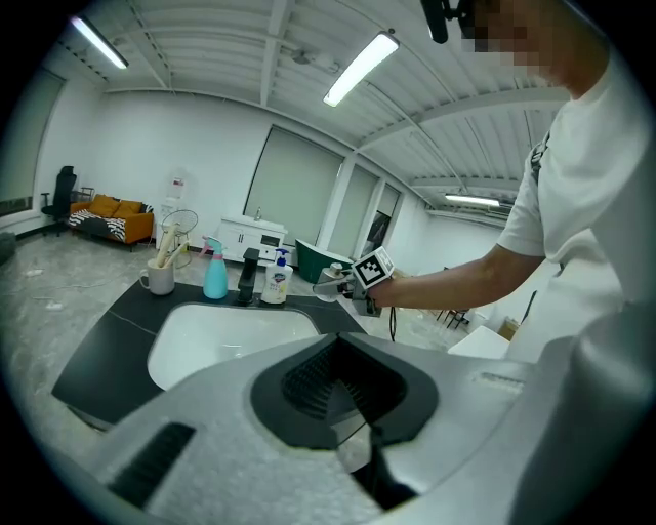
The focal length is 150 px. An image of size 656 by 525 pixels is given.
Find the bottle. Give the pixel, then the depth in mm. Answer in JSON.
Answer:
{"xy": [328, 276], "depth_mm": 400}

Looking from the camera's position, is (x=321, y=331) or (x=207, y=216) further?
(x=207, y=216)

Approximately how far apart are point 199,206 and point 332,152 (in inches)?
107.41

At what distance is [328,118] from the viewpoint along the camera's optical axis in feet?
7.101

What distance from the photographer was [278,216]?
280.2cm

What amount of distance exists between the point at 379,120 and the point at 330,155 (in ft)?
4.039

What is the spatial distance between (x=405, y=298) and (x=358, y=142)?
3.378 meters

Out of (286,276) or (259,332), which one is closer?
(259,332)

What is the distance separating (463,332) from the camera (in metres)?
2.491

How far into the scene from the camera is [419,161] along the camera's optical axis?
2.562 meters

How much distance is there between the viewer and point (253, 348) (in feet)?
1.119

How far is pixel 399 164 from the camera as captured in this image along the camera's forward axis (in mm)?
3019

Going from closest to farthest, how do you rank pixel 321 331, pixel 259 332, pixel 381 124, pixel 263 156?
1. pixel 259 332
2. pixel 321 331
3. pixel 381 124
4. pixel 263 156

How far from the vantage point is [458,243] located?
3512 mm

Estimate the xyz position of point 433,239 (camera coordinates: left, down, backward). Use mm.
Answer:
(-3110, -634, -4228)

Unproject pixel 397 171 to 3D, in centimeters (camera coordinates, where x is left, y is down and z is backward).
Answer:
(-154.8, -209.1, -320.3)

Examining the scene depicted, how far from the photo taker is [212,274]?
0.412 metres

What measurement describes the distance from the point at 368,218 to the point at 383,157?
1.458 metres
